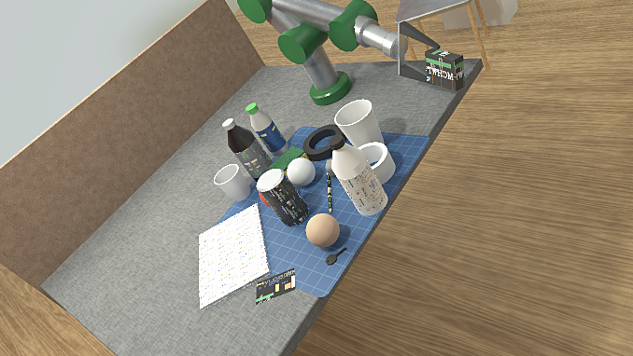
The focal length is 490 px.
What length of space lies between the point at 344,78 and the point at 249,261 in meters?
0.610

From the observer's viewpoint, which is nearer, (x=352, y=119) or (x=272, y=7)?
(x=352, y=119)

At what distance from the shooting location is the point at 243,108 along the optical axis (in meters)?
1.643

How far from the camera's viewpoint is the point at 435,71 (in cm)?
108.3

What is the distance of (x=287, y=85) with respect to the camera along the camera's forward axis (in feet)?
5.304

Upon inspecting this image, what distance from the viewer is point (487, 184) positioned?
2.172 metres

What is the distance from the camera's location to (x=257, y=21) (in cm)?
130.8

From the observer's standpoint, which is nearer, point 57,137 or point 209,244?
point 209,244

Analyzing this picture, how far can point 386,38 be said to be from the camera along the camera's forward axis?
1162mm

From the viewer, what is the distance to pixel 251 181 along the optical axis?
1294 mm

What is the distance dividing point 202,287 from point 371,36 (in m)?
0.709

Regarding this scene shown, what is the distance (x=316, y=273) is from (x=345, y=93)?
61.1 centimetres

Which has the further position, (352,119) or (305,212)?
(352,119)

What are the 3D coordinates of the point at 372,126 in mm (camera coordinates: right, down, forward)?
(124, -115, 1082)

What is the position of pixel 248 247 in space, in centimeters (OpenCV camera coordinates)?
(-14.7, 15.1, 108.8)

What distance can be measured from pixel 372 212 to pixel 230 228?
36.9cm

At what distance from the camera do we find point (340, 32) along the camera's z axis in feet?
4.123
